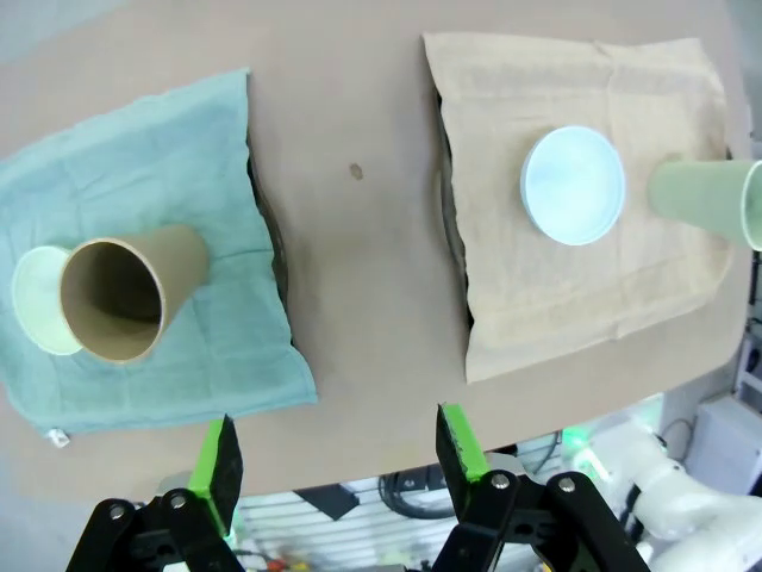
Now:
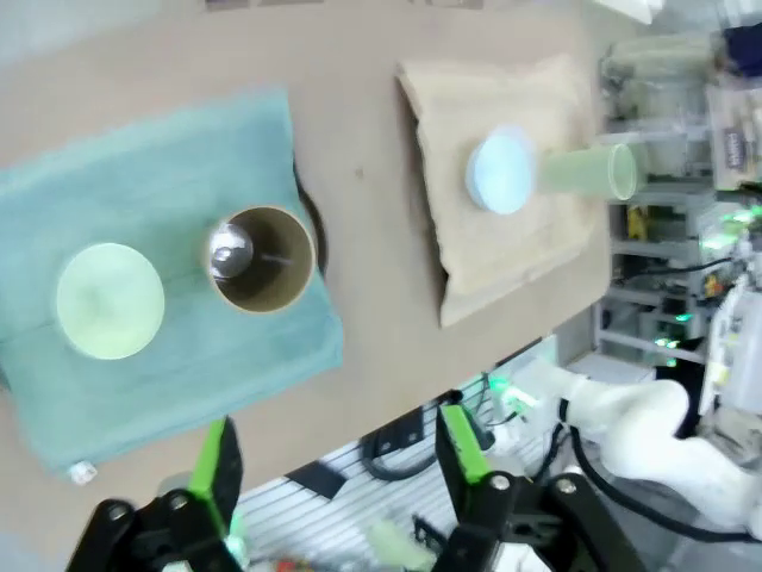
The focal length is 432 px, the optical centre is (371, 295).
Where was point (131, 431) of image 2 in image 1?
[89, 417]
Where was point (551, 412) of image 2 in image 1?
[621, 495]
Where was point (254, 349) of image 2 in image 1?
[206, 367]
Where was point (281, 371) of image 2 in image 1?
[232, 397]
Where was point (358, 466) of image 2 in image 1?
[375, 494]
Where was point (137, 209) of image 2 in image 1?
[93, 207]
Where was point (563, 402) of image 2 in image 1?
[635, 490]
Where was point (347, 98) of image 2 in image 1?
[344, 70]
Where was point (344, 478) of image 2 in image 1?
[358, 501]
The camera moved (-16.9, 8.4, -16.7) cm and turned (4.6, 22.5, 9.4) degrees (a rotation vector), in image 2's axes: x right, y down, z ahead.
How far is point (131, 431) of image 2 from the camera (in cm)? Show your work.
Match in image 1: (89, 417)
Lens distortion: too large to triangulate
Depth ≈ 42.1 cm
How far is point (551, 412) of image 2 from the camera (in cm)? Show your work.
Match in image 1: (621, 495)
Lens distortion: too large to triangulate
Depth ≈ 86.8 cm
